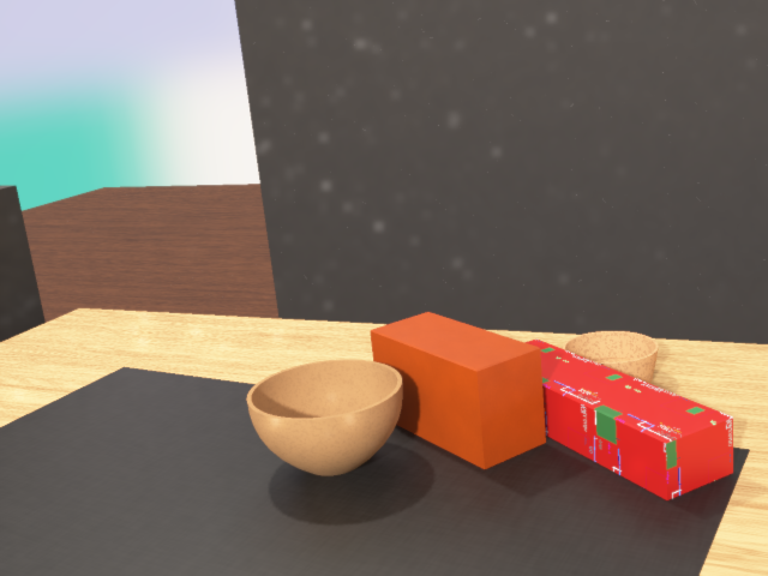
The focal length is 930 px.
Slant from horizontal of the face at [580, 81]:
90 degrees
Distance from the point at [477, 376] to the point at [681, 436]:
4.0 inches
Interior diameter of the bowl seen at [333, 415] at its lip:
3.1 inches
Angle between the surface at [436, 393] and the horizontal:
90 degrees
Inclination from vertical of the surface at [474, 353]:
90 degrees
